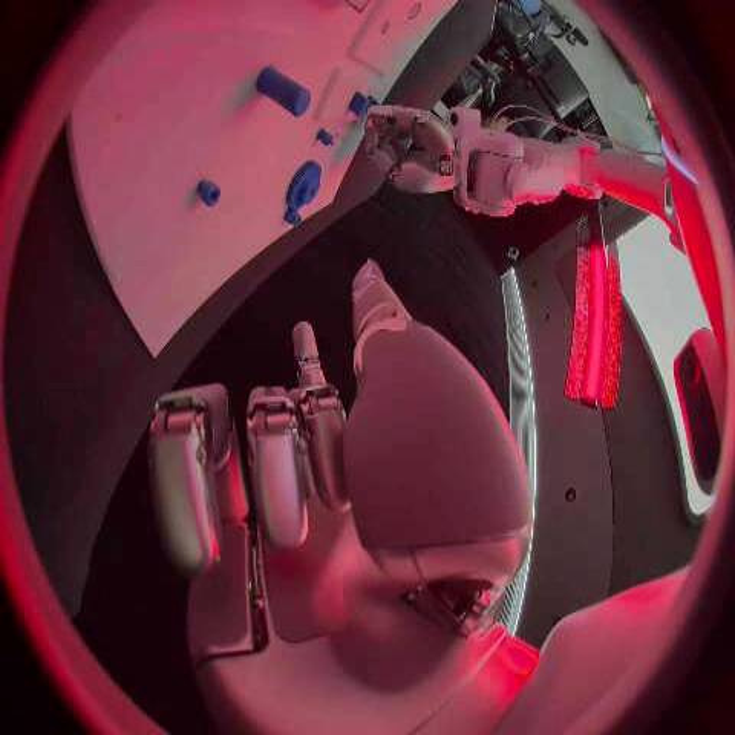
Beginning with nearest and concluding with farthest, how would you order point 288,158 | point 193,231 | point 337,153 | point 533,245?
1. point 193,231
2. point 288,158
3. point 337,153
4. point 533,245

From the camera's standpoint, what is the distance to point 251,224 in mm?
209

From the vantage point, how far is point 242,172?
0.138 m

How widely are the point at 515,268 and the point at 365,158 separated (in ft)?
8.764

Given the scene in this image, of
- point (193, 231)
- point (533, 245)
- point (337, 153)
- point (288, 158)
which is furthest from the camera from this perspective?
point (533, 245)

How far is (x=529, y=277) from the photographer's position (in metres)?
1.831

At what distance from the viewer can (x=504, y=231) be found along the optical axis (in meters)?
1.982

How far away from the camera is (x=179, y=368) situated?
23.4cm

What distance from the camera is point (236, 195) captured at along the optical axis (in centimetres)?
15.2

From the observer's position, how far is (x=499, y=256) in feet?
7.178

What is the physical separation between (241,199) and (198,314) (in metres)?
0.139

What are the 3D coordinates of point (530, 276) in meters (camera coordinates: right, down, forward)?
(1.923, -0.832, 1.813)

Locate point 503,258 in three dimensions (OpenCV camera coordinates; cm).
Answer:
(182.7, -113.7, 217.9)

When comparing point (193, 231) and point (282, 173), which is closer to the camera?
point (193, 231)

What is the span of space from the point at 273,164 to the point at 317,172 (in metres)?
0.085

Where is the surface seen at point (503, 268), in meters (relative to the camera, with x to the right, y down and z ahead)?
(1.865, -1.047, 2.253)

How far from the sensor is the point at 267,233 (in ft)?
0.839

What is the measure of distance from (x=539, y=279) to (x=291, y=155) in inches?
100.95

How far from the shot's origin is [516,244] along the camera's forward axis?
77.90 inches

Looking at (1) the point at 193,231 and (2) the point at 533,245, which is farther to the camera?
(2) the point at 533,245

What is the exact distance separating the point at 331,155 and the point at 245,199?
16.4cm

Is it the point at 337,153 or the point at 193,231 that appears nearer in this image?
the point at 193,231

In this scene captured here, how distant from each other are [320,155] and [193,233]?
19.7cm
